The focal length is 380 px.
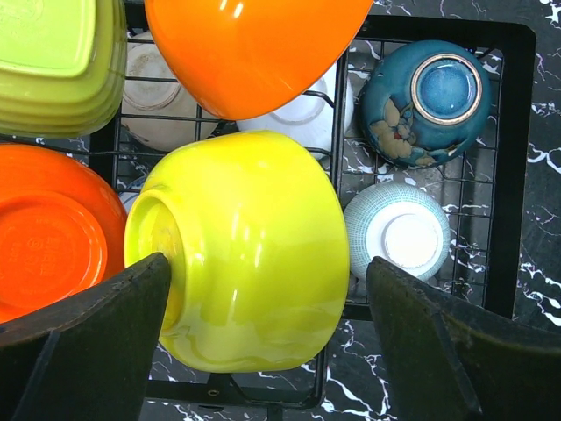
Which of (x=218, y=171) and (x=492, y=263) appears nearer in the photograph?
(x=218, y=171)

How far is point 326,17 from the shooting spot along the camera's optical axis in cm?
14.1

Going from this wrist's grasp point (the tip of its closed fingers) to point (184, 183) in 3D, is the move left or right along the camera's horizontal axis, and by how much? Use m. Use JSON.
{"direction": "left", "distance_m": 0.030}

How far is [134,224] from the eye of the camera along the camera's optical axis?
0.152 m

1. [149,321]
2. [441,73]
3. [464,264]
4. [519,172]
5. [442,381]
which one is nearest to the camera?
[442,381]

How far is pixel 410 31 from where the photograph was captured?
0.367m

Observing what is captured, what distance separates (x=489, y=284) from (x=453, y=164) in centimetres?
13.2

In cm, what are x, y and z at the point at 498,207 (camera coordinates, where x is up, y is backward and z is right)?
(0.3, -38.4, 21.9)

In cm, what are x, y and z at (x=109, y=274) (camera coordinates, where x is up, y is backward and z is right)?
(-2.8, -16.4, -7.5)

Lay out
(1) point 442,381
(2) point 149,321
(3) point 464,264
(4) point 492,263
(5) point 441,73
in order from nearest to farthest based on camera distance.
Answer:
(1) point 442,381
(2) point 149,321
(5) point 441,73
(4) point 492,263
(3) point 464,264

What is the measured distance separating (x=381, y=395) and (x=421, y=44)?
1.210ft

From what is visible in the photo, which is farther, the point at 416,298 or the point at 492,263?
the point at 492,263

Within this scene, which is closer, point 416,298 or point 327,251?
point 416,298

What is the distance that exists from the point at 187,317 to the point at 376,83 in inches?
11.59

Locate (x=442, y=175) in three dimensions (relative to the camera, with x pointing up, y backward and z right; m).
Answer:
(0.038, -0.417, 0.177)

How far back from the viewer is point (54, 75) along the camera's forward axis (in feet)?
0.538

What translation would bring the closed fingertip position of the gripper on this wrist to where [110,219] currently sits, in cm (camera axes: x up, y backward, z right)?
(1.5, -2.3, -7.3)

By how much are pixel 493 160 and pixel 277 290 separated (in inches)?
13.91

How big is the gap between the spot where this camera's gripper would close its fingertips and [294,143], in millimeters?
48

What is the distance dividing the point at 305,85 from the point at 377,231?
0.222 meters

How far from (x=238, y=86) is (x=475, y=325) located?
0.406 feet

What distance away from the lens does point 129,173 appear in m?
0.419

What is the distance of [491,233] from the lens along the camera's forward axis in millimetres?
392

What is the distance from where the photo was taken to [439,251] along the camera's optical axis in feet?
1.155

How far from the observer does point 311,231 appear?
13.5cm

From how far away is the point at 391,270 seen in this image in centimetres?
12.1

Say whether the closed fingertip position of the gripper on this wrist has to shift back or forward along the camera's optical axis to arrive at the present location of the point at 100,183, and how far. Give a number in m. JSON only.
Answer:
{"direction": "forward", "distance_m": 0.033}
